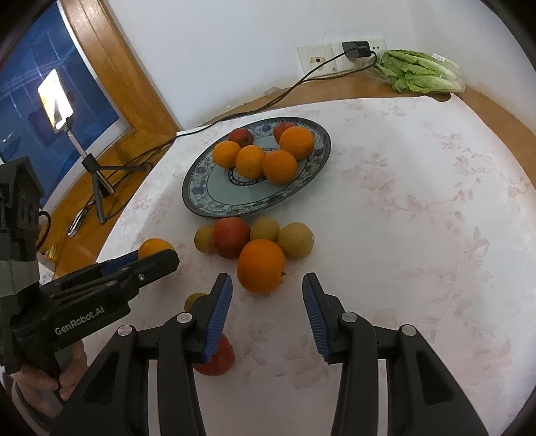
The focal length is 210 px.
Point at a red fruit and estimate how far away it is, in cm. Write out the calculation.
Pixel: (231, 232)
Edge pixels: (231, 217), (231, 258)
Size in pixels = 258 - 217 = 41 px
Physical size: about 3.1 cm
Depth = focal length * physical size / size in pixels = 210 * 3.1 / 41 = 15.9 cm
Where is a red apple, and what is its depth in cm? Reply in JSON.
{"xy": [243, 137], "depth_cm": 23.6}
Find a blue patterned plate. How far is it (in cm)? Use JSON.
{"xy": [214, 191], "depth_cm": 22.3}
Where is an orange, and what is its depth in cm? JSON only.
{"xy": [296, 140], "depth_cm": 18.4}
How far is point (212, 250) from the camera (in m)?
0.17
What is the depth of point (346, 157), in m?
0.20
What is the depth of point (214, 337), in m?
0.07
